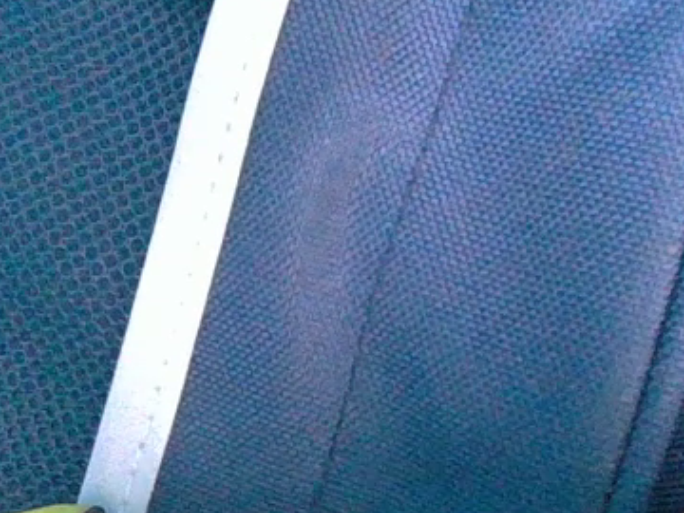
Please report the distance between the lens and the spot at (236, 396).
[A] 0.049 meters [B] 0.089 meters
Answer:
B
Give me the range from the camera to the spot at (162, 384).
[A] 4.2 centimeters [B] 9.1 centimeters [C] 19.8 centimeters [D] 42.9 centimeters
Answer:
B
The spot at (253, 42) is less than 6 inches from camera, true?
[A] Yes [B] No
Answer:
A
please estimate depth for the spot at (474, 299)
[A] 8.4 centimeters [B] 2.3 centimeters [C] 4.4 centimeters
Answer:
A
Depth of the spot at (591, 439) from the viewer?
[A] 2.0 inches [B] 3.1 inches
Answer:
B
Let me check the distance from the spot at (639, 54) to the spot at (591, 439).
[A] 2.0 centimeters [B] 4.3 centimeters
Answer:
B
